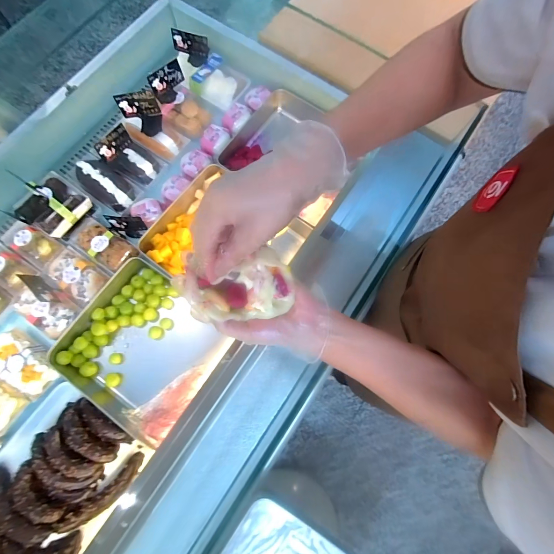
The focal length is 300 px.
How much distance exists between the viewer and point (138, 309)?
716mm

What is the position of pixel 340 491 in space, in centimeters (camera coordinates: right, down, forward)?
(26.4, 89.3, 125.2)

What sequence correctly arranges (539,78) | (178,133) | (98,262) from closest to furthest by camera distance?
(539,78) → (98,262) → (178,133)

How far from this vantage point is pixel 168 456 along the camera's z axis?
1.703ft

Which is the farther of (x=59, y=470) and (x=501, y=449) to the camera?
(x=59, y=470)

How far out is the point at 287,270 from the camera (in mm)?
334

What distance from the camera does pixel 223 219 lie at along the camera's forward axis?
252 mm

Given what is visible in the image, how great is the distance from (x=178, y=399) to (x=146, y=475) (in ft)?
0.562

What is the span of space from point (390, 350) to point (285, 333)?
0.376 ft

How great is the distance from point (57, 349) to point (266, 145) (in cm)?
73.1

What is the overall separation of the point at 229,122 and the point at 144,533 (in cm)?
90.9

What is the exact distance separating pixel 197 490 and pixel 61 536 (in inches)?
14.97

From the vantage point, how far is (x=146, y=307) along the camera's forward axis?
2.353 ft

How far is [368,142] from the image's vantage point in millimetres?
290

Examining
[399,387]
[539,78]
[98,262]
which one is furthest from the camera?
[98,262]

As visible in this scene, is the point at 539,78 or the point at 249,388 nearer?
the point at 539,78

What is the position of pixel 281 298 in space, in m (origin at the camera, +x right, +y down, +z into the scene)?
(0.005, 0.024, 0.330)

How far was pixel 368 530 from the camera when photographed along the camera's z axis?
120.9 centimetres

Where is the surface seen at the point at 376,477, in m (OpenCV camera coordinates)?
(0.412, 0.832, 1.248)

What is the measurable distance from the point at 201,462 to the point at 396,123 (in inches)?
22.25

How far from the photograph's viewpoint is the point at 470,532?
1.210 meters

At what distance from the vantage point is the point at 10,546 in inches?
23.54

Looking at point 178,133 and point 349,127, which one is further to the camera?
point 178,133
